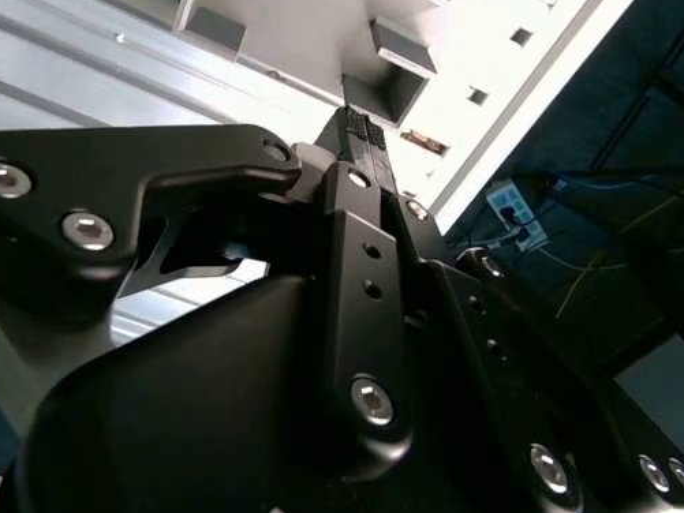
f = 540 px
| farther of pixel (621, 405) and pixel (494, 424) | pixel (621, 405) |
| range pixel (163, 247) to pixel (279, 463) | 5.2 cm |
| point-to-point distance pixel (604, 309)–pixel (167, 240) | 170.9 cm |
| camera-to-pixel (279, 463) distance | 6.5 cm |
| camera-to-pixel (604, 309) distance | 160.9 cm |
